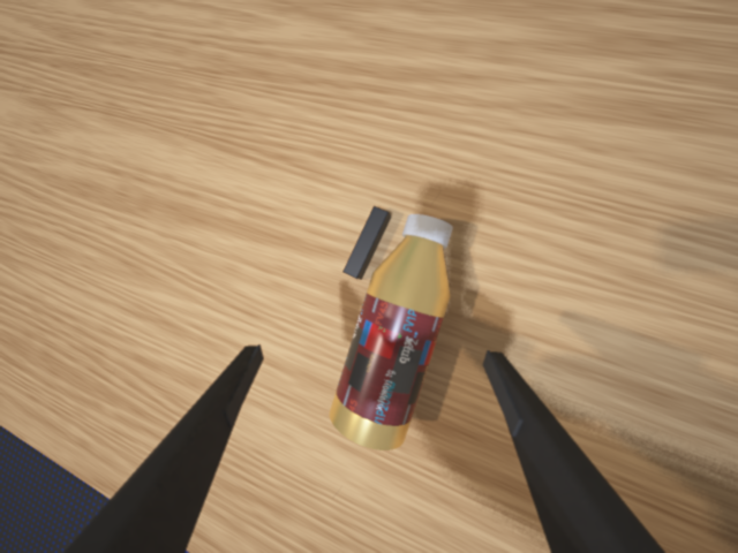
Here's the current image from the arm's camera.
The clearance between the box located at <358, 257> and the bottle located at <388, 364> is 0.5 in.
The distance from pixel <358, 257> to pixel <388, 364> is 3.1 in.
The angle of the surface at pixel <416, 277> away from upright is 63°.
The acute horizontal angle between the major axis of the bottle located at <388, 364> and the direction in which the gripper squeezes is 74°.
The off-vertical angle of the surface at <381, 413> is 73°.
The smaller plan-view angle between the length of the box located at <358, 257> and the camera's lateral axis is 64°.
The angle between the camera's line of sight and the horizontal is 77°.
